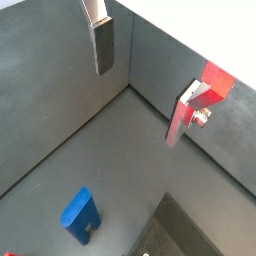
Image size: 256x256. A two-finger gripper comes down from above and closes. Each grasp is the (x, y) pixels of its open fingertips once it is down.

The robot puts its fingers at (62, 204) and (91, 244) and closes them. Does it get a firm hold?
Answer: Yes

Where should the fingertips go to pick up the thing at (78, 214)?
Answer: [[66, 196], [99, 234]]

